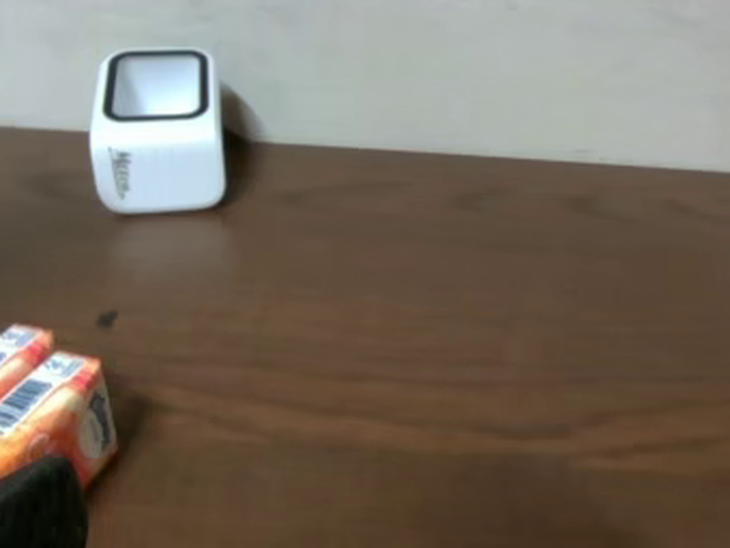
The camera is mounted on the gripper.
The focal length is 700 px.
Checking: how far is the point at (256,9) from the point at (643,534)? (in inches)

19 in.

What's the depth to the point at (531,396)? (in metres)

0.35 m.

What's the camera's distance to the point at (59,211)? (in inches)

20 in.

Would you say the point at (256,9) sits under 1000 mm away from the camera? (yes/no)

Yes.

